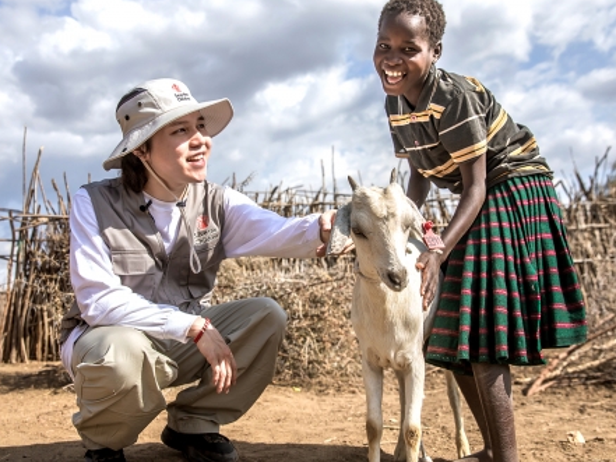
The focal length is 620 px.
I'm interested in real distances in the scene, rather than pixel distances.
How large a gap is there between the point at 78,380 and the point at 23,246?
5599 millimetres

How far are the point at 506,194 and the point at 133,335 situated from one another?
79.0 inches

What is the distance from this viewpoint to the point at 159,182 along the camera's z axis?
11.0 feet

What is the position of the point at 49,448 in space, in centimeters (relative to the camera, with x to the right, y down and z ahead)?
(-165, 139, 392)

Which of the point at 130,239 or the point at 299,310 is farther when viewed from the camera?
the point at 299,310

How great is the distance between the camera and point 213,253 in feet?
11.9

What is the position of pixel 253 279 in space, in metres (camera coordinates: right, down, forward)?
(-0.64, 0.57, 7.23)

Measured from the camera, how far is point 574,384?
239 inches

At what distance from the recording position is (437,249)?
9.12ft

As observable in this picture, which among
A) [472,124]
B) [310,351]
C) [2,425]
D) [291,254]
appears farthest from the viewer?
[310,351]

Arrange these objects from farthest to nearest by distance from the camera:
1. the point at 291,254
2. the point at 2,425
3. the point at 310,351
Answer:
the point at 310,351 > the point at 2,425 > the point at 291,254

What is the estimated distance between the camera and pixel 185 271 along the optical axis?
3505 mm

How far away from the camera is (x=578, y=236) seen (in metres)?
9.68

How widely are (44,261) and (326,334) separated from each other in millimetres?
3830

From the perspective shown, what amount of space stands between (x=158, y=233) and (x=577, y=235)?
26.4ft

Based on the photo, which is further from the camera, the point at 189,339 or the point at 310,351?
the point at 310,351

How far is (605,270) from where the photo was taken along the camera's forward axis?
961cm

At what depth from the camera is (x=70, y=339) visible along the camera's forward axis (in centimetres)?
332

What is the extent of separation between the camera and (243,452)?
3796mm

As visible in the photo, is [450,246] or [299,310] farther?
[299,310]

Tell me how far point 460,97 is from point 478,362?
1.27m

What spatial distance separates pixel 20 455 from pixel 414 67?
3.22 metres

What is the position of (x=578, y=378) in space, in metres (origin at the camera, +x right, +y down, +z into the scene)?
(2.67, 1.46, 6.15)
